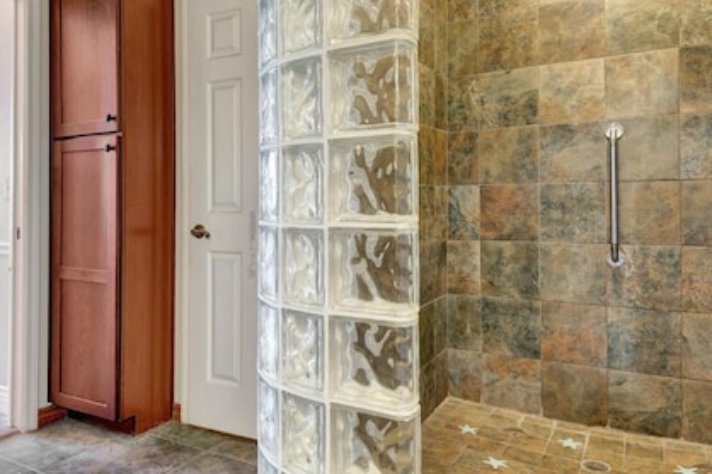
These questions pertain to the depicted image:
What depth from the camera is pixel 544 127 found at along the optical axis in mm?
2588

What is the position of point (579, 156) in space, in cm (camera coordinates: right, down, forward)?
(109, -40, 253)

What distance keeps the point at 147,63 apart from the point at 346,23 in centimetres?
159

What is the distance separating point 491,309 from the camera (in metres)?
2.78

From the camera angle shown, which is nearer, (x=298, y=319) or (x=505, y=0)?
(x=298, y=319)

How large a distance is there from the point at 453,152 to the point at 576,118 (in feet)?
2.06

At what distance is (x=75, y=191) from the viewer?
2.45 metres

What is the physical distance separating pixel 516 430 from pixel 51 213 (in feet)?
8.29

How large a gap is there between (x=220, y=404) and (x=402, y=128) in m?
1.87

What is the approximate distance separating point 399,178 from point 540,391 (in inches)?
76.7

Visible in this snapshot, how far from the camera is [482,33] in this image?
268 centimetres

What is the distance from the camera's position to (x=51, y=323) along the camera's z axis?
2557 millimetres

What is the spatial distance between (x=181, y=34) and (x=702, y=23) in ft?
7.97

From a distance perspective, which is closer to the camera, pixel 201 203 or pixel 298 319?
pixel 298 319

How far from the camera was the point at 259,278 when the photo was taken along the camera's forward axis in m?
1.50

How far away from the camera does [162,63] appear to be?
2488 mm

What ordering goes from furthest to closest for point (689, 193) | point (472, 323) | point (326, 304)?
point (472, 323)
point (689, 193)
point (326, 304)

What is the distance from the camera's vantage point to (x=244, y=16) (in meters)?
2.34

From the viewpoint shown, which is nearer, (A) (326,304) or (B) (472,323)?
(A) (326,304)

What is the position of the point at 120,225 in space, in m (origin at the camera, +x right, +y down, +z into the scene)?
(-1.10, -0.06, 2.34)

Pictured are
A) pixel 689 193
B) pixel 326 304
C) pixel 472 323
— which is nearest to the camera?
pixel 326 304

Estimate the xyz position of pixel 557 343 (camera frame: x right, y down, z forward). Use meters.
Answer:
(1.00, 0.52, 2.65)

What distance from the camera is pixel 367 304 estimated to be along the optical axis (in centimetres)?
125
